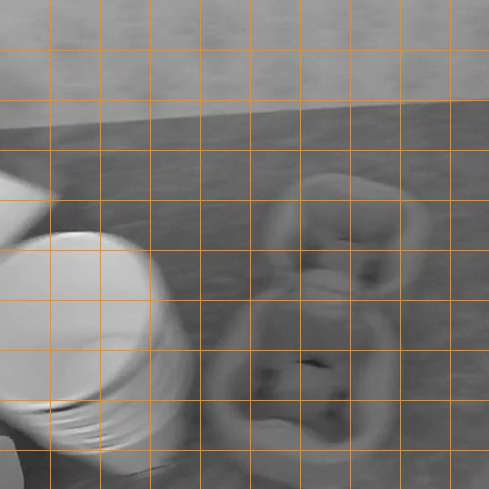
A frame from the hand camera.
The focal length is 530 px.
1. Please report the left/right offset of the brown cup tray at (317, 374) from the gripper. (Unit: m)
right: 0.023 m
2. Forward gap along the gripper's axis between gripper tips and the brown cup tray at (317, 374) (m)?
approx. 0.213 m
